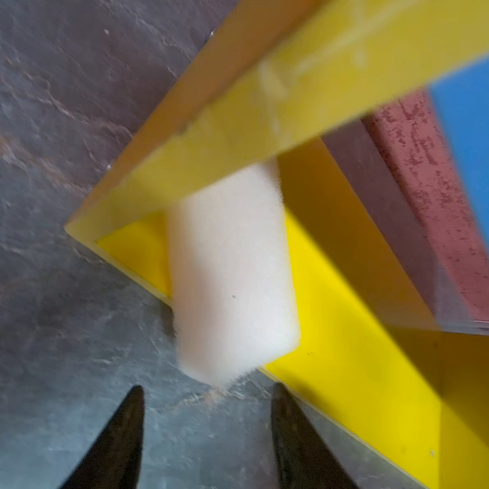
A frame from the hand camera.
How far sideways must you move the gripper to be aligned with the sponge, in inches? Right by 0.5 inches
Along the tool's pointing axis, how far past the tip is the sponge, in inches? ~2.2 inches
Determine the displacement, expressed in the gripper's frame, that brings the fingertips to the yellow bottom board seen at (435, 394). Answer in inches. Right by 12.1 inches, down by 9.8 inches, forward by 7.1 inches
